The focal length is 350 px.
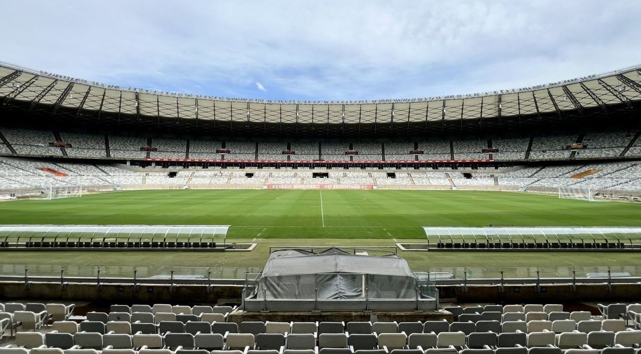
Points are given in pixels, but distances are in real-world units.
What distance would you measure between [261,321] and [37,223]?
27.6 metres

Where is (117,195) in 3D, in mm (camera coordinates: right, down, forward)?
(-31162, 2882, 53698)

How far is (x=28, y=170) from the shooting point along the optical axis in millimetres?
65578

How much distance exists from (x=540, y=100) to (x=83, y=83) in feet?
296

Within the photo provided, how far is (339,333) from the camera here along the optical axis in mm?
6969

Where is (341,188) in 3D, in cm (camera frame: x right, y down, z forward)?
(467, 252, 7598)

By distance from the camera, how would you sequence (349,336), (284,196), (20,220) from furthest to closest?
(284,196) > (20,220) > (349,336)

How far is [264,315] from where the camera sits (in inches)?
333

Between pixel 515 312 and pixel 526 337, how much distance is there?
195cm

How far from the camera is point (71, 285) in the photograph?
11707mm

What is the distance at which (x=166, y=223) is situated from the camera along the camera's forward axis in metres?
27.6

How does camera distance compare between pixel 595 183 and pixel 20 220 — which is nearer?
pixel 20 220

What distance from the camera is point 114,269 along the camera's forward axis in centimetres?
1186

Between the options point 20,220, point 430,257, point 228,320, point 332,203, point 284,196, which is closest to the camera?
point 228,320

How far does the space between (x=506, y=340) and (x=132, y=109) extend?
89471 millimetres

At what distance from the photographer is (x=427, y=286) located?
9500mm

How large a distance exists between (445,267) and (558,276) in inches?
153

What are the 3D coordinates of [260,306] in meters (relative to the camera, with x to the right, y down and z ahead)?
(-1.52, 3.27, 8.75)

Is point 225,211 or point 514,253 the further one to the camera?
point 225,211

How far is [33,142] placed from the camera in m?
78.2

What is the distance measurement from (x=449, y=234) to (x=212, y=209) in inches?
978

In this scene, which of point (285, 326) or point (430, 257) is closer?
point (285, 326)

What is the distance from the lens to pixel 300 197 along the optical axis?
52.1 meters
